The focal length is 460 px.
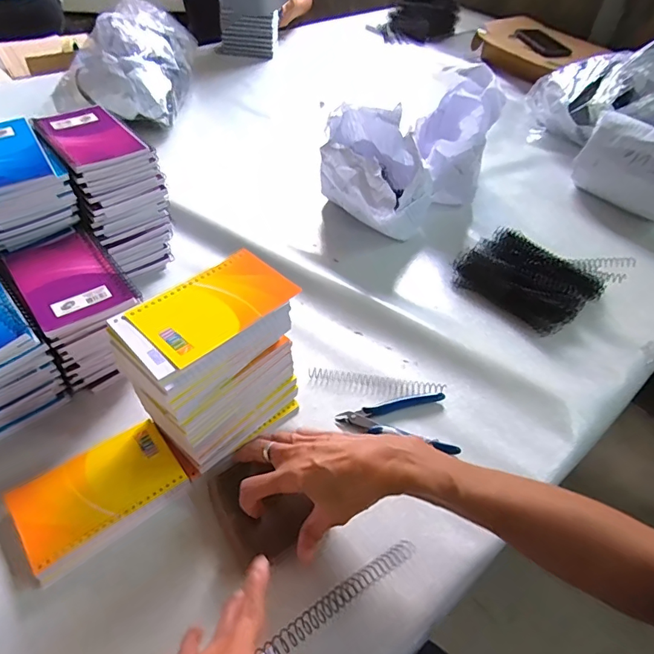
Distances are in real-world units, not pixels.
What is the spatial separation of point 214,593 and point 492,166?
0.840 meters

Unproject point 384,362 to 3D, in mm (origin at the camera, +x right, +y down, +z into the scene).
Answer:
(69, 43, 550)

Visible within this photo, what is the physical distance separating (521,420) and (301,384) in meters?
0.245

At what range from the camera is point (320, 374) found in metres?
0.517

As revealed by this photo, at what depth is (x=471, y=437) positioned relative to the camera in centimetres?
47.9

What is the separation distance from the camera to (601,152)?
30.28 inches

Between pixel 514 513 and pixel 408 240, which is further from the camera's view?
pixel 408 240

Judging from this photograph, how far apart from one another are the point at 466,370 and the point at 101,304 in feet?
1.304

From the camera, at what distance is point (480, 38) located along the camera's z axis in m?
1.305

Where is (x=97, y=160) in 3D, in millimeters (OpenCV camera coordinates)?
(-248, -180, 495)

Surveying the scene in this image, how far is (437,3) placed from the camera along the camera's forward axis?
1345mm

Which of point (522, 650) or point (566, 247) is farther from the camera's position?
point (522, 650)

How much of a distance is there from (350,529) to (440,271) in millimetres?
390

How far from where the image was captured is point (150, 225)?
579 mm

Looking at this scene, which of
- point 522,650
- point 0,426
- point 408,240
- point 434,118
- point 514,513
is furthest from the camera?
point 522,650

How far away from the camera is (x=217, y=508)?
402mm

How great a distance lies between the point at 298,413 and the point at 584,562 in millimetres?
279

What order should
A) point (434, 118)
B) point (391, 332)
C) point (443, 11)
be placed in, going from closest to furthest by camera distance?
1. point (391, 332)
2. point (434, 118)
3. point (443, 11)

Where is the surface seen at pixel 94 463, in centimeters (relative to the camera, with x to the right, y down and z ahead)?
(-21.5, 12.6, 42.2)

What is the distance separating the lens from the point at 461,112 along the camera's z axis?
0.846 metres

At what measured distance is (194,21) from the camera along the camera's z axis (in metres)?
1.542

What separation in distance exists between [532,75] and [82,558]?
4.563 ft

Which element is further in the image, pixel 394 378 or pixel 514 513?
pixel 394 378
